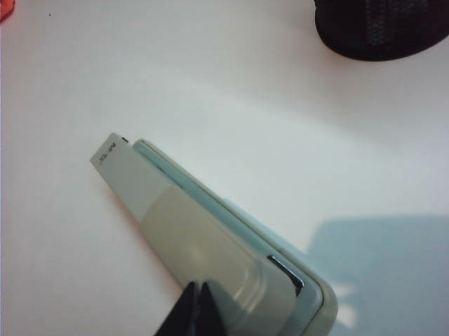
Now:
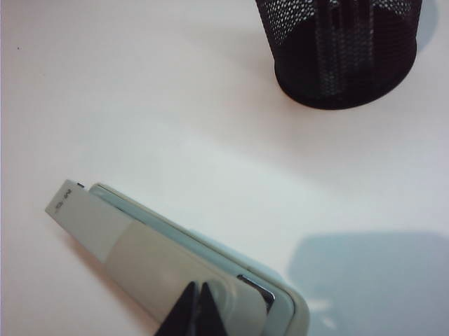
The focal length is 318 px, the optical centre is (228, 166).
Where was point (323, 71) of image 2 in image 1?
[370, 17]
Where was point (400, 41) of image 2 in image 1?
out of view
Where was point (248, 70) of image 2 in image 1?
[286, 23]
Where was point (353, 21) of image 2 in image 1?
out of view
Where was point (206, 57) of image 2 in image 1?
[242, 11]
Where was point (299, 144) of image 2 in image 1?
[341, 97]
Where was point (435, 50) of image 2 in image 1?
out of view
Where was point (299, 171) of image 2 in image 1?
[340, 124]
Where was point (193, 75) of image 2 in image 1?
[229, 30]
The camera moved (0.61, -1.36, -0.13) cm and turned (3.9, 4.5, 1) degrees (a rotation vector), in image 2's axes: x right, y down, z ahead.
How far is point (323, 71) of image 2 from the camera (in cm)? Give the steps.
Same point in image 1: (370, 17)
Lens distortion: small
Corrected for the turn = (370, 17) rotated by (-3.9, -4.5, -1) degrees = (335, 45)
Disparity in y = 45 - 71 = -26 px
Pixels from centre = 45 - 166 = -121 px
Depth = (focal length * move down - pixels from centre * move ahead) / disparity = (318 * (-1.36) - (-121) * (-0.13)) / (-26) = (-432.48 - 15.73) / (-26) = -448.21 / (-26) = 17.2 cm
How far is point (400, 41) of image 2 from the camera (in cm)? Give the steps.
Same point in image 1: out of view, so can't triangulate
Depth by eye ≈ 16.0 cm
